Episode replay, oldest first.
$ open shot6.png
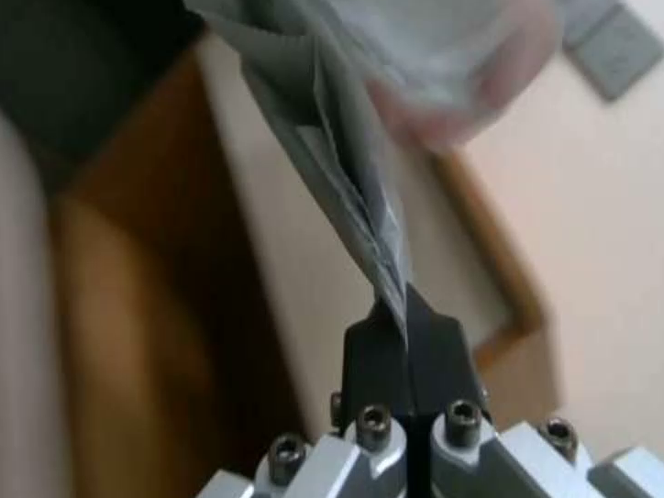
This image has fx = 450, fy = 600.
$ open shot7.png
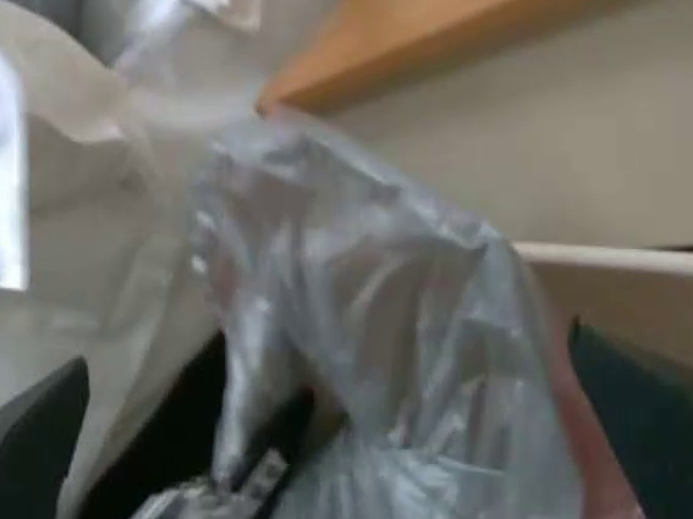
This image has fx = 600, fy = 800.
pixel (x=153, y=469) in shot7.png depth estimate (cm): 50
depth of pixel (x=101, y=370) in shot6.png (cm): 49
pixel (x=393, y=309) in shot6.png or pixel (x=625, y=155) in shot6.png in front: pixel (x=393, y=309) in shot6.png
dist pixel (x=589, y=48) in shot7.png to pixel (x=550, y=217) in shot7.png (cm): 13
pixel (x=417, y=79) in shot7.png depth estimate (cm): 49
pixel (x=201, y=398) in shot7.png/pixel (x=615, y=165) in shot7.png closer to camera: pixel (x=615, y=165) in shot7.png
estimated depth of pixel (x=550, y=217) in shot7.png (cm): 51
